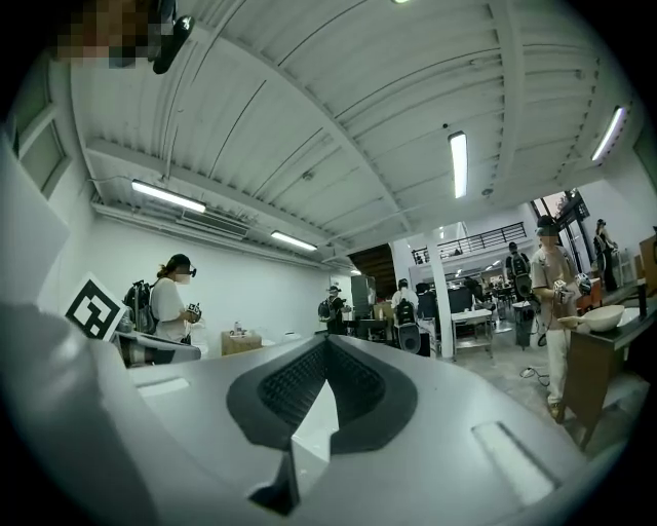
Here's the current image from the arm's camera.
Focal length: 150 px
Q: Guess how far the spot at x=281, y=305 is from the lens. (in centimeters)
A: 394.4 cm or so.
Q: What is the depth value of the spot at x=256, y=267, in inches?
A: 143.4 in or so.
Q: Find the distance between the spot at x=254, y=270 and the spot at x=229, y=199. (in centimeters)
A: The distance is about 202.1 cm.
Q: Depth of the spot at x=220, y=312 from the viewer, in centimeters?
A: It's 278.3 cm away.
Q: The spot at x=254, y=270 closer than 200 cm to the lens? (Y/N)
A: N.
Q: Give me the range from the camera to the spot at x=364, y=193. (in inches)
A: 90.9 in.
